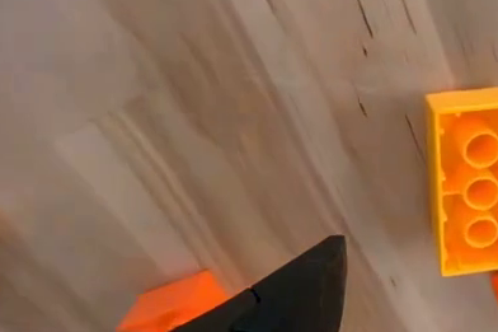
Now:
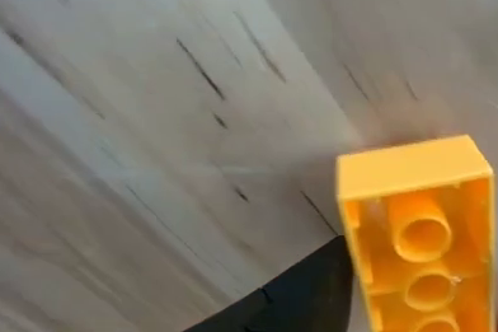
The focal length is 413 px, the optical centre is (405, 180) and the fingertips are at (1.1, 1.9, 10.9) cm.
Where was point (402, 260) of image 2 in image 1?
[466, 165]
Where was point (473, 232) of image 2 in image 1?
out of view
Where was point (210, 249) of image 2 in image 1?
[328, 150]
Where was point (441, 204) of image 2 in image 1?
out of view
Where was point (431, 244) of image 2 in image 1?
[487, 155]
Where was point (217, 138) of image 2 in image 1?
[359, 63]
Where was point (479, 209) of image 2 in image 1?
out of view
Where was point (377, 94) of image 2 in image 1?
[472, 52]
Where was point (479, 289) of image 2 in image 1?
out of view
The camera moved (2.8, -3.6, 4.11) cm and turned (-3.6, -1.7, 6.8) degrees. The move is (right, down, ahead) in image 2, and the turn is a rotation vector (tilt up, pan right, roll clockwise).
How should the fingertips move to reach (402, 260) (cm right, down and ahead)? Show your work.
In image 1: (466, 165)
Lens distortion: small
Corrected for the turn = (466, 165) rotated by (3.6, 1.7, -6.8) degrees = (475, 131)
Parallax in y = 131 - 260 = -129 px
Pixels from centre = 131 - 180 = -49 px
Depth = (focal length × move down - pixels from centre × move ahead) / parallax = (413 × (-3.6) - (-49) × 4.11) / (-129) = (-1486.8 - (-201.39)) / (-129) = -1285.41 / (-129) = 10.0 cm
Right of the camera = (x - centre x) × depth / focal length = (402 - 405) × 10.0 / 413 = -0.1 cm
Down from the camera = (y - centre y) × depth / focal length = (260 - 180) × 10.0 / 413 = 1.9 cm
Offset = (right, down, depth) - fingertips = (-0.1, 1.9, 10.0) - (1.1, 1.9, 10.9) = (-1.2, 0.0, -0.9) cm
Would closing now pinch that exact spot? yes
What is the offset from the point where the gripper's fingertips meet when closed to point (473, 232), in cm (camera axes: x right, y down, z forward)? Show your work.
In image 1: out of view, so can't triangulate
Estimated depth ≈ 9.6 cm
Right of the camera = (x - centre x) × depth / focal length = (473 - 405) × 9.6 / 413 = 1.6 cm
Down from the camera = (y - centre y) × depth / focal length = (232 - 180) × 9.6 / 413 = 1.2 cm
Offset = (right, down, depth) - fingertips = (1.6, 1.2, 9.6) - (1.1, 1.9, 10.9) = (0.5, -0.7, -1.3) cm
Would closing now pinch that exact spot? maybe
